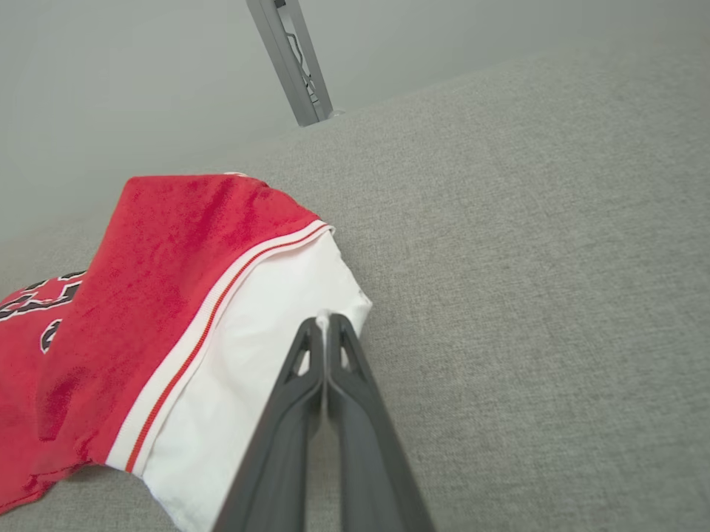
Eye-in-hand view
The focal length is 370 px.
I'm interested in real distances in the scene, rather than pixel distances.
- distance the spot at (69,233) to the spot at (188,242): 29 centimetres.
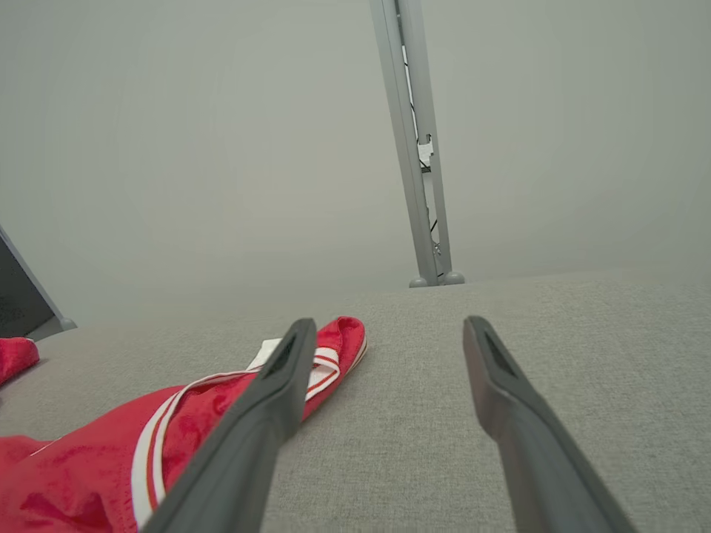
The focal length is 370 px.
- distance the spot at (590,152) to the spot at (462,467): 55 centimetres.
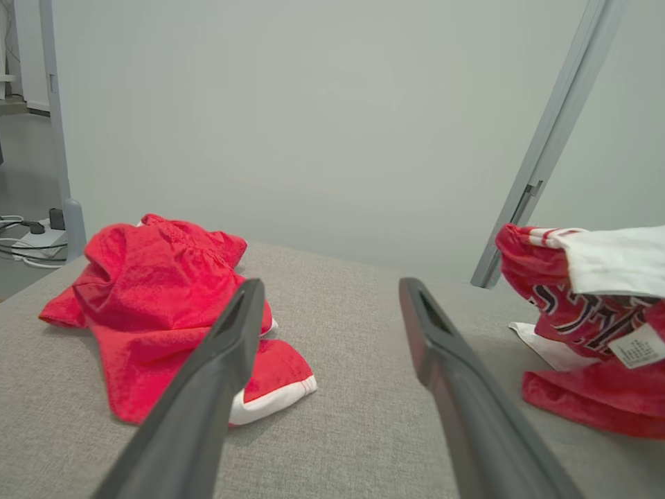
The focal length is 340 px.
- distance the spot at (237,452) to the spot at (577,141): 78 centimetres.
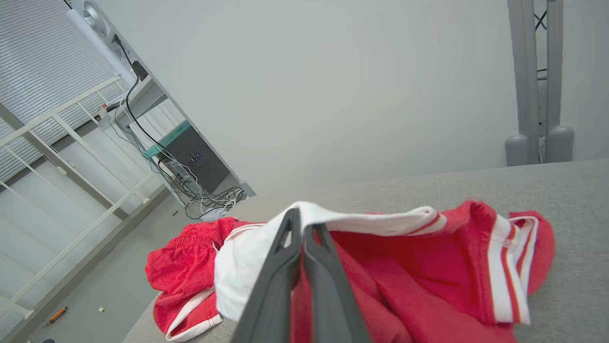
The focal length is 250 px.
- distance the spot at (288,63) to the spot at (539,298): 61 centimetres.
